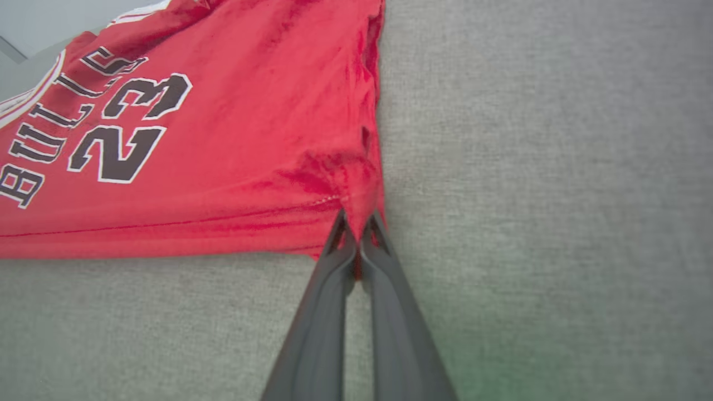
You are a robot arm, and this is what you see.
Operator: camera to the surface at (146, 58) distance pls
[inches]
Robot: 9.3
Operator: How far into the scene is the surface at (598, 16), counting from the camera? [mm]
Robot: 155
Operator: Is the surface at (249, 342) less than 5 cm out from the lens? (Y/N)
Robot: N
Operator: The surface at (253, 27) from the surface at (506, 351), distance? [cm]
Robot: 25.7
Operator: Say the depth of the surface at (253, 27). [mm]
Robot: 210
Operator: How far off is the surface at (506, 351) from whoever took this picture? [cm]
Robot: 9.1
